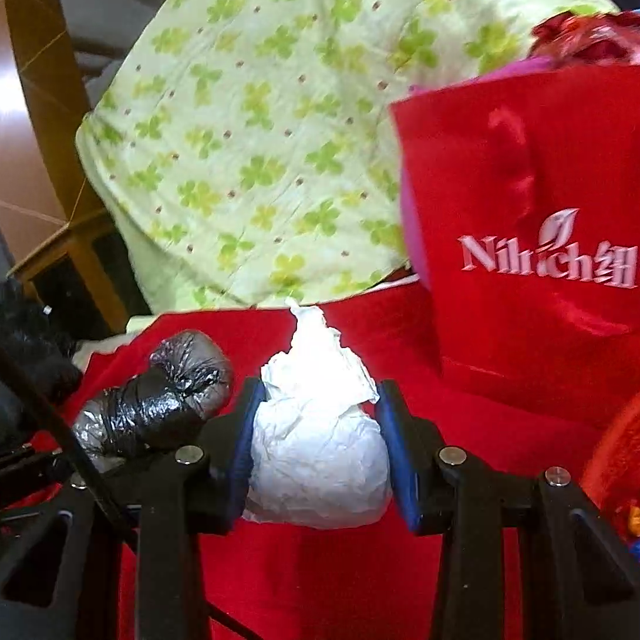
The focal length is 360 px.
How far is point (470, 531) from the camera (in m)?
0.050
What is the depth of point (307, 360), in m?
0.111
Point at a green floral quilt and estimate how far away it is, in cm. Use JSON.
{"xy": [239, 145], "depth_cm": 94.5}
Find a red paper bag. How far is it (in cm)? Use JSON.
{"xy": [598, 214], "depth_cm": 20.1}
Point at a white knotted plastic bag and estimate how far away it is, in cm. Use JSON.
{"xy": [317, 450], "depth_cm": 8.8}
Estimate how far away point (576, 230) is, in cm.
22.3
